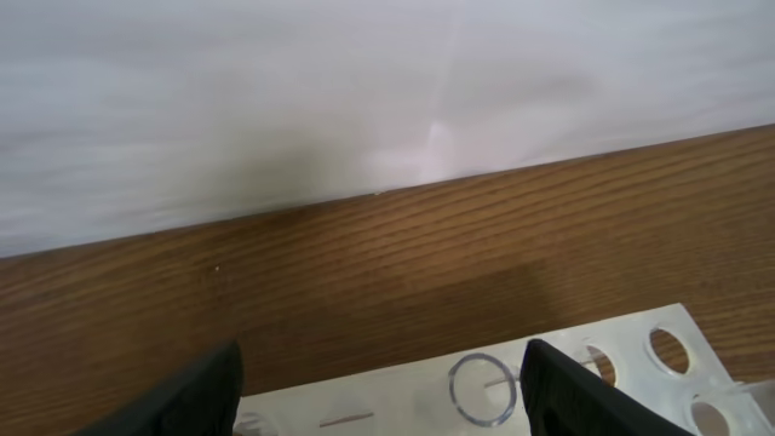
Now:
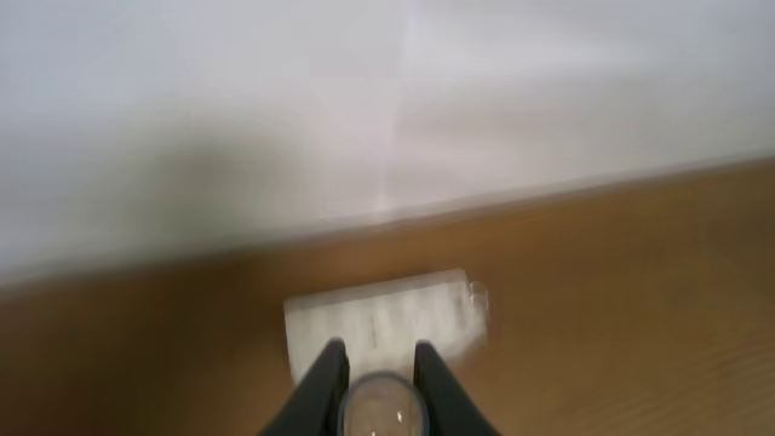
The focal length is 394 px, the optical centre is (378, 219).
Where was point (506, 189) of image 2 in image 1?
[654, 120]
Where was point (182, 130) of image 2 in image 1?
out of view
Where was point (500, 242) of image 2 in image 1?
[651, 215]
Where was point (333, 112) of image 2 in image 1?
out of view
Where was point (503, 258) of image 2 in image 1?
[662, 243]
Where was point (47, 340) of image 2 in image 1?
out of view
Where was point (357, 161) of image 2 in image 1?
[388, 33]
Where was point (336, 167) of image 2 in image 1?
[341, 48]
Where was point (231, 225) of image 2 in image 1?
[148, 186]
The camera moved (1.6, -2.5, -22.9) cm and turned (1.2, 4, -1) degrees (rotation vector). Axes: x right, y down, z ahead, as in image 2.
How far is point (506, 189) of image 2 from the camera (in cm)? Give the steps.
Match in image 1: (654, 120)
Lens distortion: small
With the camera's turn undone = (654, 120) rotated by (-1.2, -4, 1) degrees = (615, 137)
Disparity in x = 615 - 506 = 109 px
Pixels from centre = 615 - 378 = 237 px
Depth = (focal length · move right - pixels from centre · move ahead) / disparity = (394 · 1.6 - 237 · (-22.9)) / 109 = (630.4 - (-5427.3)) / 109 = 6057.7 / 109 = 55.6 cm
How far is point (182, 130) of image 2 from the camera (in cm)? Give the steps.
Match in image 1: out of view, so can't triangulate
Estimated depth ≈ 33.6 cm
